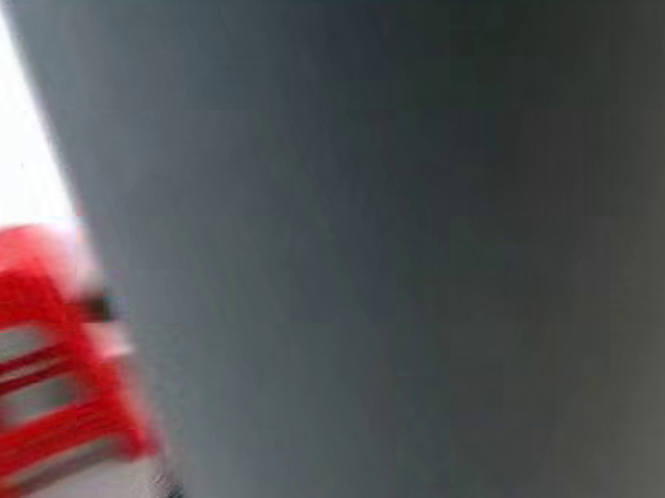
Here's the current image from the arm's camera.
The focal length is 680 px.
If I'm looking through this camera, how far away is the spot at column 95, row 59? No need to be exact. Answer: 4 centimetres
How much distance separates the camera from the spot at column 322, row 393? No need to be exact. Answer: 5 centimetres
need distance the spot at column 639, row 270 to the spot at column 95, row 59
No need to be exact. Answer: 4 centimetres
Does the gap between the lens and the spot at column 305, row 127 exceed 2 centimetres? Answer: yes
